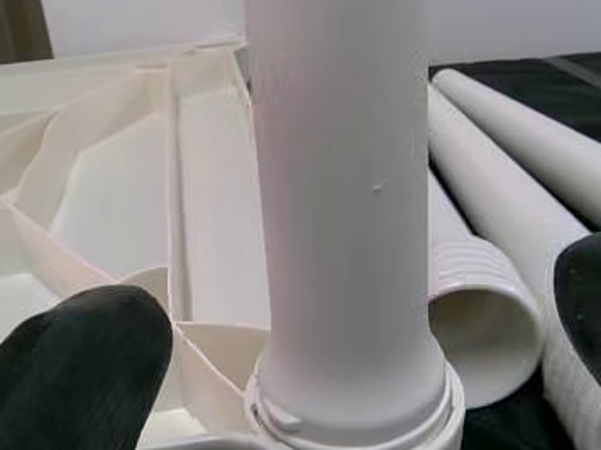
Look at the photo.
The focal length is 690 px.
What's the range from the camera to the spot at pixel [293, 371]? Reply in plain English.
Around 15.0 cm.

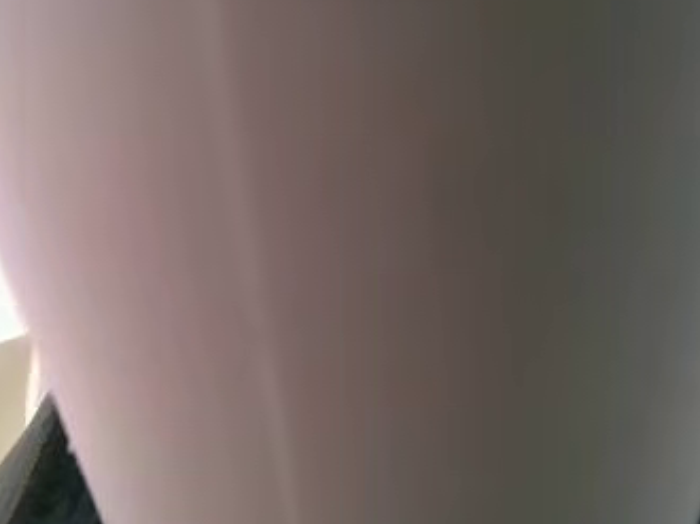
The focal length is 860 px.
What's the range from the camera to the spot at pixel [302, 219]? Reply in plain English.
Around 4.8 cm.

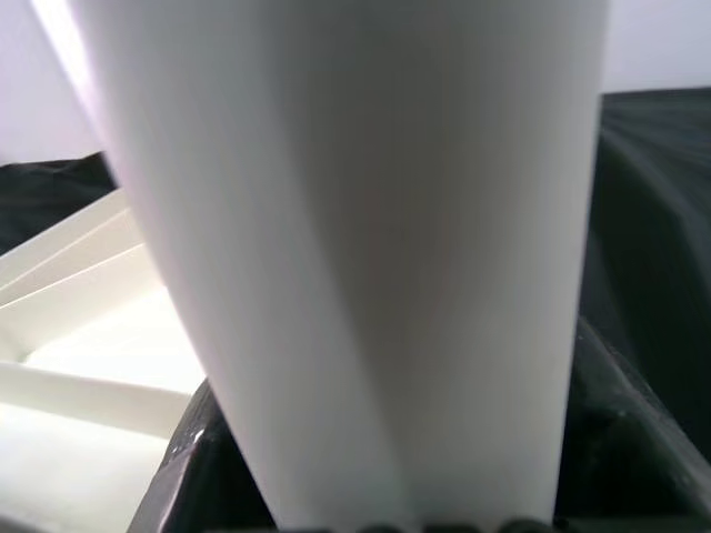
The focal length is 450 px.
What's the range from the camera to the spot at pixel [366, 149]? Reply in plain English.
Around 4.5 cm.

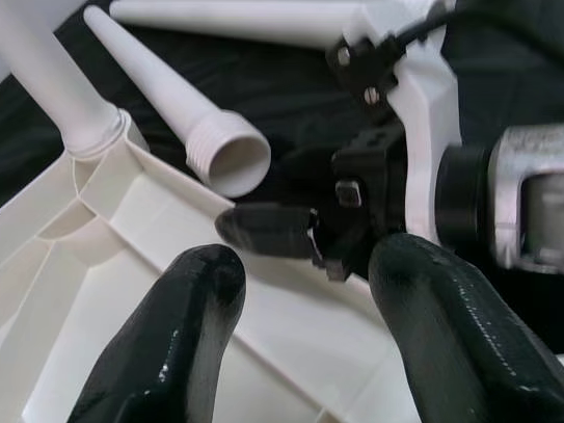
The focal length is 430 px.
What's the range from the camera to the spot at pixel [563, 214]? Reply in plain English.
Around 14.4 cm.

